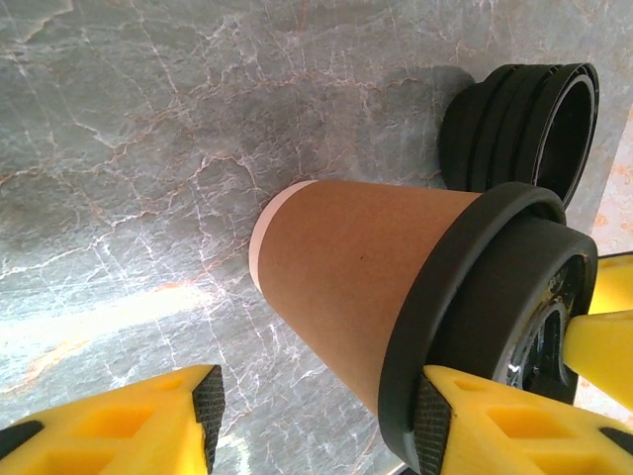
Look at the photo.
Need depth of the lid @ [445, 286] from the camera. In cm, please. 8.8 cm
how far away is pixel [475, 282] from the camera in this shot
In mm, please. 91 mm
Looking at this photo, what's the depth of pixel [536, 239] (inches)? 3.7 in
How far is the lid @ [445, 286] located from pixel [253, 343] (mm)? 116 mm
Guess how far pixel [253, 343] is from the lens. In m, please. 0.181 m
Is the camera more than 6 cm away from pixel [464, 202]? yep
